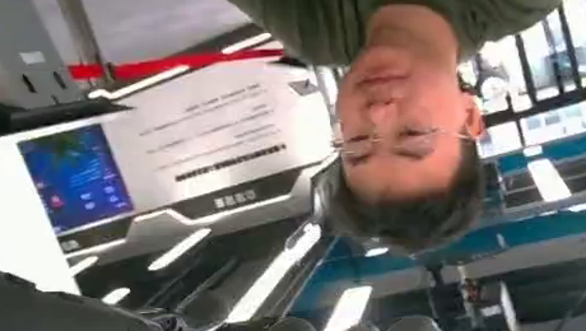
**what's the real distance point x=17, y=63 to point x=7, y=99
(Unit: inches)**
3.7 in

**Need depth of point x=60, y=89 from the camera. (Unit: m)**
1.323 m

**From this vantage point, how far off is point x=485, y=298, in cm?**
198.0 cm

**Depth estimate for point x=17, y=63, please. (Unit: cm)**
125.5 cm

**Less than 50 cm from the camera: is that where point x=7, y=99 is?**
no

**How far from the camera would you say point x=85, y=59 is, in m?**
1.811 m

